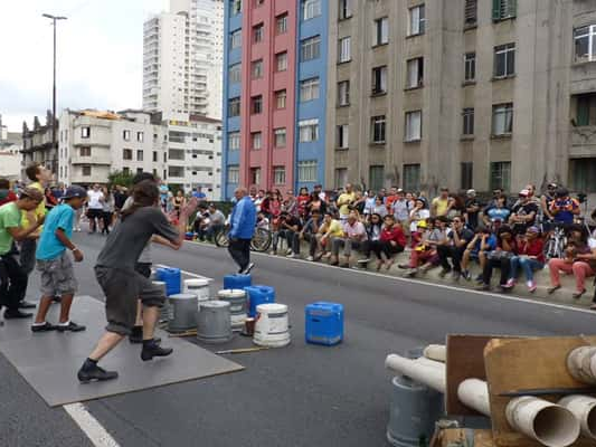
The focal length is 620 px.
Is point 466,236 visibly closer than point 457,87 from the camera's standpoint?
Yes

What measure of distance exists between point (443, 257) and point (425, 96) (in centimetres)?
2211

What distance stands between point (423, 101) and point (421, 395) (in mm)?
31418

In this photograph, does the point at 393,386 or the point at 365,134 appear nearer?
the point at 393,386

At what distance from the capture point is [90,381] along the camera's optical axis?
5732mm

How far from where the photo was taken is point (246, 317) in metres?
8.03

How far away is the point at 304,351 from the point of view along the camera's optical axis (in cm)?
707

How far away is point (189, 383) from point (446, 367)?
2715 mm

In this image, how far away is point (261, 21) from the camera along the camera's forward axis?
156ft

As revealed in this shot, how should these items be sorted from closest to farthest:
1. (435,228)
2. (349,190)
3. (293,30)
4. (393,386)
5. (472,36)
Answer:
(393,386) < (435,228) < (349,190) < (472,36) < (293,30)

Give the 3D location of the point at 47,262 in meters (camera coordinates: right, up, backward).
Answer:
(-3.00, -0.46, -7.48)

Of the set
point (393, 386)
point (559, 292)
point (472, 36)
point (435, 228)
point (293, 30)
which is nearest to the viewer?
point (393, 386)

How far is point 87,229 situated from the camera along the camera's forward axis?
2479cm

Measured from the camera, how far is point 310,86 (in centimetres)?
4334

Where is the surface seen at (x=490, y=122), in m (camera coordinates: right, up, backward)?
(9.77, 5.14, -31.63)

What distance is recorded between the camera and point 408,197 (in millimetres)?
19006

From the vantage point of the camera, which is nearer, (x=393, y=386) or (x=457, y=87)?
(x=393, y=386)

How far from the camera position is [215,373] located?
6.11m

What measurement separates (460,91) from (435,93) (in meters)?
1.29

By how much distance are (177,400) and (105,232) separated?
61.6 ft

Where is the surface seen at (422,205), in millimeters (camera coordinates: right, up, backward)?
(3404, 506, -17085)

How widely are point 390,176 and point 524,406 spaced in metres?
33.1

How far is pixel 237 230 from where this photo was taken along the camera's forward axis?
12285 mm
